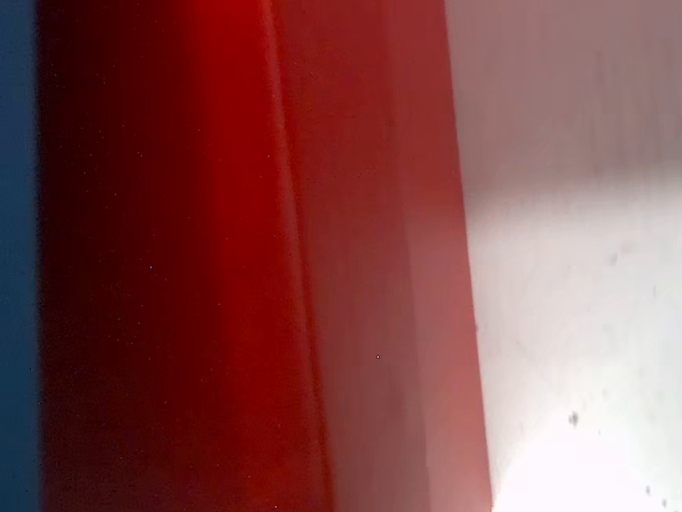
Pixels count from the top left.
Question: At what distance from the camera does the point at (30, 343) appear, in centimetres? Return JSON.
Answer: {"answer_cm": 8}

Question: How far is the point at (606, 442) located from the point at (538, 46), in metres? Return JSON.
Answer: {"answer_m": 0.13}

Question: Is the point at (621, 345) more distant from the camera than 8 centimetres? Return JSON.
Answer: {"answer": true}

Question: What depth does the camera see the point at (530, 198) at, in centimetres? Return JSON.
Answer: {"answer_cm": 18}

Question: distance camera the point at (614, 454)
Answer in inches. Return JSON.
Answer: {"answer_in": 7}

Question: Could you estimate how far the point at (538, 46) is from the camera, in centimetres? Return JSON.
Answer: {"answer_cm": 18}

